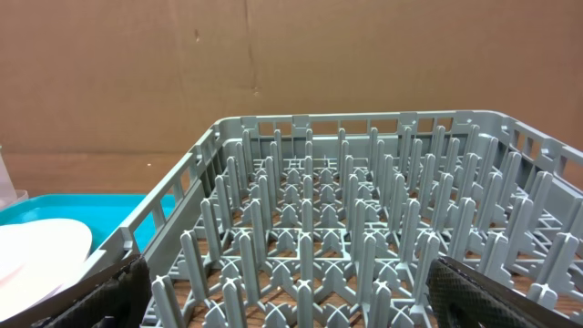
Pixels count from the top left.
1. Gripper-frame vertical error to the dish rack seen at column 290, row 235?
6.0 inches down.
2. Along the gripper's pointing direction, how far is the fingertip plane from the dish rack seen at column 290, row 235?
8.3 inches.
